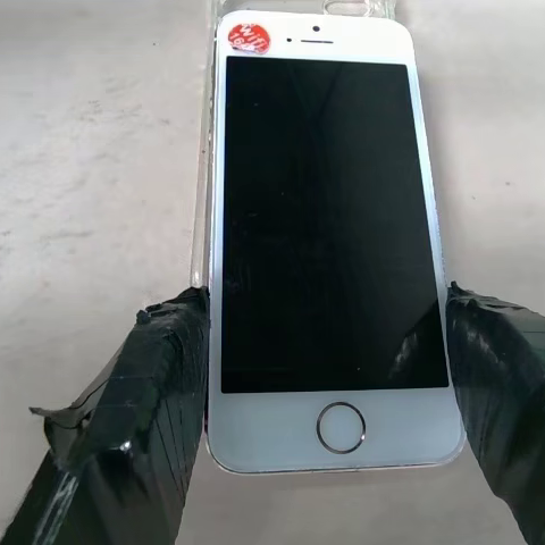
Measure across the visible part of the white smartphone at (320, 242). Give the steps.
True size ≈ 5.4 cm
Edge pixels: (211, 242), (439, 242)
Apparent size = 439 - 211 = 228 px
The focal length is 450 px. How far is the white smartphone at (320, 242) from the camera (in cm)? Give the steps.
Depth = focal length · true size / apparent size = 450 · 5.4 / 228 = 10.7 cm
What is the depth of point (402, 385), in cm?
9.6
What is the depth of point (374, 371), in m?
0.097
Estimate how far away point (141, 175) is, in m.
0.124
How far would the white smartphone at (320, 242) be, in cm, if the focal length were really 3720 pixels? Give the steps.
Depth = focal length · true size / apparent size = 3720 · 5.4 / 228 = 88.1 cm
